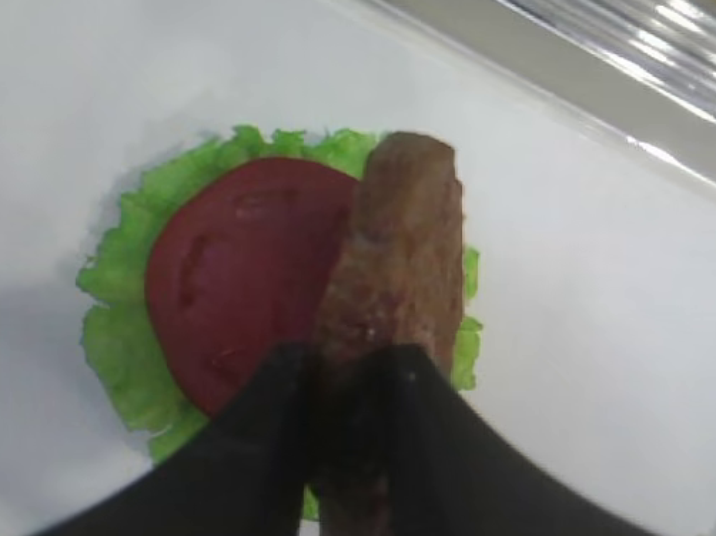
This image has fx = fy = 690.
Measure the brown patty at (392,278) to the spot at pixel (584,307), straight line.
14.4 cm
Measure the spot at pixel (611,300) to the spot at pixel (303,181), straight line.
11.7 cm
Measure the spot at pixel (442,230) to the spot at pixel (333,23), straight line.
11.4 cm
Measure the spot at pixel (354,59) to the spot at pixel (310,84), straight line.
1.7 cm
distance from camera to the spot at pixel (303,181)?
20.3 cm
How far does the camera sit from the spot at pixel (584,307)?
24.2 cm
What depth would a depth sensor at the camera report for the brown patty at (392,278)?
11.8 cm
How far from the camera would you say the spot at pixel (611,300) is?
24.3 cm
